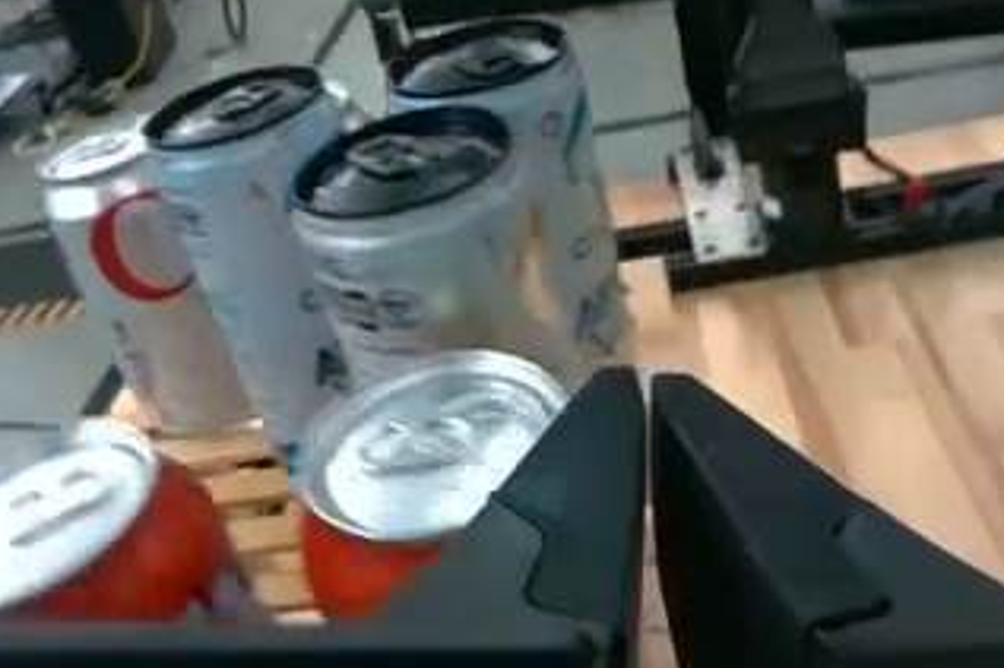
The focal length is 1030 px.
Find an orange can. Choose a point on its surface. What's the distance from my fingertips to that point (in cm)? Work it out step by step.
Where the fingertips would meet: pixel (645, 413), depth ≈ 11.0 cm
Orange can: pixel (410, 451), depth ≈ 20.0 cm
Ahead = object depth − fingertip depth = 20.0 − 11.0 = 9.0 cm
Right of the fingertips ≈ -3.7 cm
Down from the fingertips ≈ 2.3 cm
Distance = √(ahead² + right² + down²) = √(9.0² + (-3.7)² + 2.3²) = 10.0 cm
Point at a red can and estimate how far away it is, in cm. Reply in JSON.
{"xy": [74, 536], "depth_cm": 19.6}
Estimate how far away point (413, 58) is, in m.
0.297
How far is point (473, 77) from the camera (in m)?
0.277
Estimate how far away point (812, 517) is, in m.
0.071
